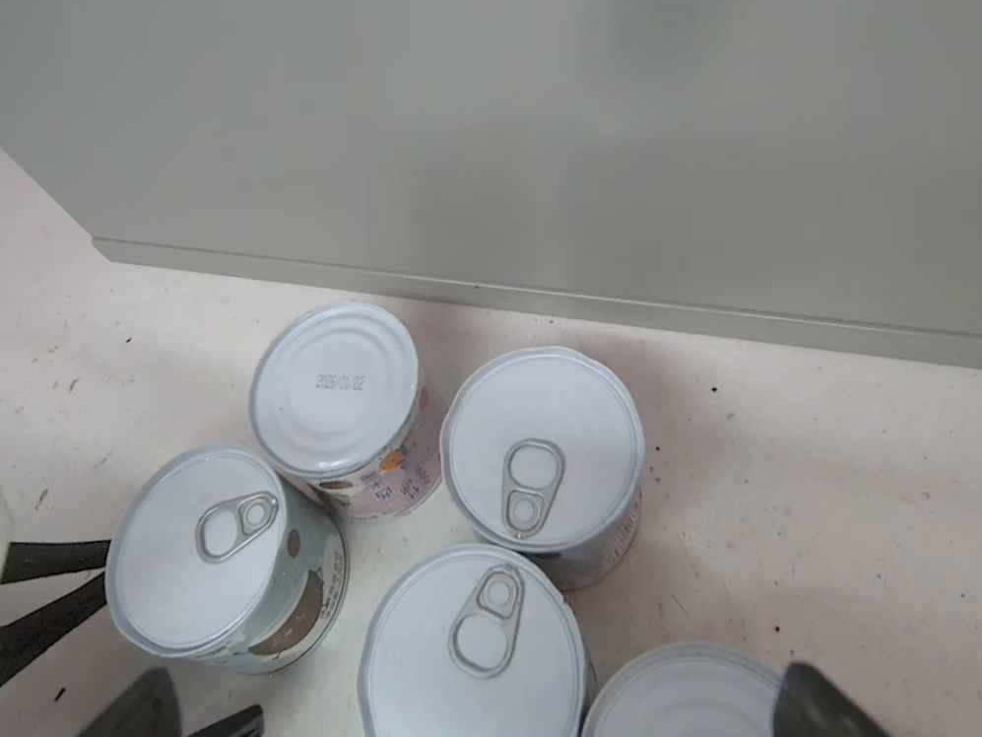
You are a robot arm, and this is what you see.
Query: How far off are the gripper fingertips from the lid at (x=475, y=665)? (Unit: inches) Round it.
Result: 5 inches.
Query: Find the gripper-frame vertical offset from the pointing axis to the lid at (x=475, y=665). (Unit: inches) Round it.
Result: Down by 4 inches.
